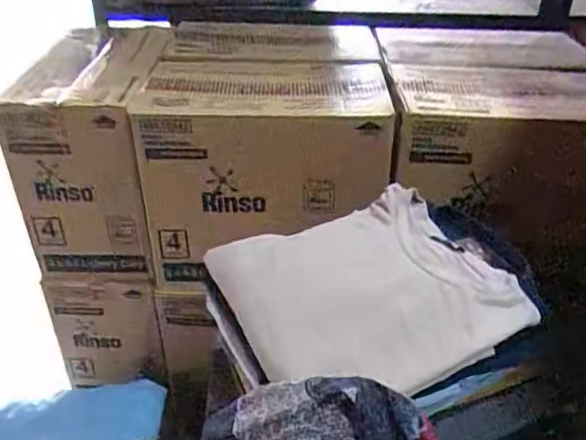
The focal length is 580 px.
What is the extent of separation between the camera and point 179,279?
1.018 metres

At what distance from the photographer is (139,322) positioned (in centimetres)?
109.2

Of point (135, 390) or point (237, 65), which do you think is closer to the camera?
point (237, 65)

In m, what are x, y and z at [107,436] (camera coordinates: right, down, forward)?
(-0.336, 0.392, 1.044)

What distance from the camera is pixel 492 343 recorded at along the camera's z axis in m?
0.598

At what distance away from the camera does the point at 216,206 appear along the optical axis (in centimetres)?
93.0

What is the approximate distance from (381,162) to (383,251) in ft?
0.767

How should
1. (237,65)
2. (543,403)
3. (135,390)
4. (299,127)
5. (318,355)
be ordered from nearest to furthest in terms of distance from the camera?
(318,355) → (543,403) → (299,127) → (237,65) → (135,390)

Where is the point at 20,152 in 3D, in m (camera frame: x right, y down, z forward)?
(-0.432, -0.107, 0.912)

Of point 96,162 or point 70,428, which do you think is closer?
point 96,162

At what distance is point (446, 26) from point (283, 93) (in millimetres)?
539

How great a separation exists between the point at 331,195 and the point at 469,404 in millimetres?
388

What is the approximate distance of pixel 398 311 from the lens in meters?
0.615

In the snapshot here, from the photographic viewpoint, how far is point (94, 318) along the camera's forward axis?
1099 mm

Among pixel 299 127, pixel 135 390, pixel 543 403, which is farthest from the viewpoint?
pixel 135 390

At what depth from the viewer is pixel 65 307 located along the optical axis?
1089 mm

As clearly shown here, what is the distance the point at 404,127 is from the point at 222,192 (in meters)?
0.301

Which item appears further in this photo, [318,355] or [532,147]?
[532,147]

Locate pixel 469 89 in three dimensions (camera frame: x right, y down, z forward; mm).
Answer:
(291, -215, 948)

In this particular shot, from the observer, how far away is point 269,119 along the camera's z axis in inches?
33.43

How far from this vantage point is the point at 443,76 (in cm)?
94.1

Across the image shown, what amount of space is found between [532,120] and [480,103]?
80 mm

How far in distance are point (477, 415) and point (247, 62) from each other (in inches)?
26.98
